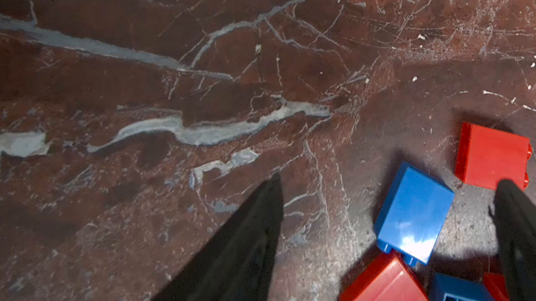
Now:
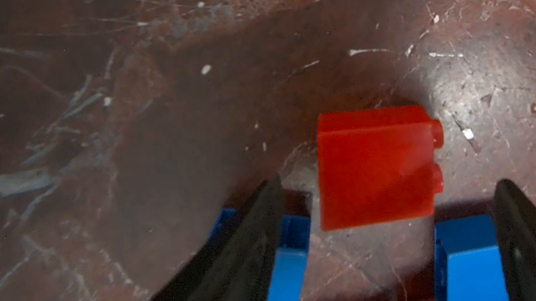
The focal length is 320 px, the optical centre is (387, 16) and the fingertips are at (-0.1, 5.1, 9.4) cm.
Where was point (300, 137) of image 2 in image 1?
[449, 131]
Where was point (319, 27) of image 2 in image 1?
[471, 74]
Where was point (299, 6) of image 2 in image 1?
[464, 60]
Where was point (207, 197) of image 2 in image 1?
[395, 150]
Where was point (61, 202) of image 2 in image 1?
[328, 127]
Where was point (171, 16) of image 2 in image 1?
[407, 48]
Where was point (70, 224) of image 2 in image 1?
[328, 142]
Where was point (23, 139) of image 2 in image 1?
[325, 87]
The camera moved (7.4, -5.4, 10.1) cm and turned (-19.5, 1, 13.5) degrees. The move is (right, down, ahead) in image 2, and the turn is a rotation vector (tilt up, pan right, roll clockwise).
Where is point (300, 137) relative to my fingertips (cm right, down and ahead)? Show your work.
Same point in image 1: (449, 131)
Lens distortion: small
With the camera's turn undone = (449, 131) rotated by (19.5, -1, -13.5) degrees = (451, 3)
Parallax in x = 451 - 300 = 151 px
Pixels from centre = 451 - 387 = 64 px
Depth = (focal length * move right - pixels from centre * move ahead) / parallax = (320 * 7.4 - 64 * 10.1) / 151 = (2368 - 646.4) / 151 = 1721.6 / 151 = 11.4 cm
Right of the camera ~ -3.1 cm
Down from the camera ~ 4.0 cm
From the fingertips = (right, down, depth) - fingertips = (-3.1, 4.0, 11.4) - (-0.1, 5.1, 9.4) = (-3.0, -1.1, 2.0) cm
Is that point where the fingertips would close? no
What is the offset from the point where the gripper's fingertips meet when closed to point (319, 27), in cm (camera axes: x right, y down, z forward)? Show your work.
Same point in image 1: (471, 74)
Lens distortion: small
With the camera's turn undone = (471, 74) rotated by (19.5, -1, -13.5) degrees = (464, -56)
Parallax in x = 464 - 319 = 145 px
Pixels from centre = 464 - 387 = 77 px
Depth = (focal length * move right - pixels from centre * move ahead) / parallax = (320 * 7.4 - 77 * 10.1) / 145 = (2368 - 777.7) / 145 = 1590.3 / 145 = 11.0 cm
Right of the camera = (x - centre x) * depth / focal length = (319 - 387) * 11.0 / 320 = -2.3 cm
Down from the camera = (y - centre y) * depth / focal length = (27 - 16) * 11.0 / 320 = 0.4 cm
From the fingertips = (right, down, depth) - fingertips = (-2.3, 0.4, 11.0) - (-0.1, 5.1, 9.4) = (-2.2, -4.7, 1.6) cm
Is that point where the fingertips would close? no
